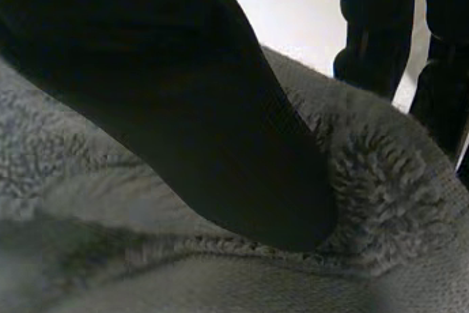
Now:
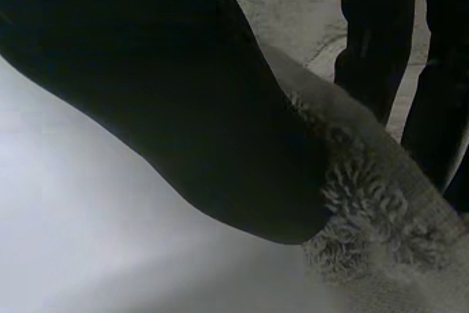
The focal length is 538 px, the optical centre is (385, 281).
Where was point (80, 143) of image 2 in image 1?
out of view
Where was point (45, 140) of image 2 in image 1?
out of view
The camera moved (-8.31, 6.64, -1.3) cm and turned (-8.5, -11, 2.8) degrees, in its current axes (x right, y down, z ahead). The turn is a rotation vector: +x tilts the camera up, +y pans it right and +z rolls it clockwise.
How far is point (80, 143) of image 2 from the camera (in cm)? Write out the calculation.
In image 1: out of view, so can't triangulate
Depth ≈ 19.9 cm
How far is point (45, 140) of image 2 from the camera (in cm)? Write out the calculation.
In image 1: out of view, so can't triangulate
Depth ≈ 19.3 cm
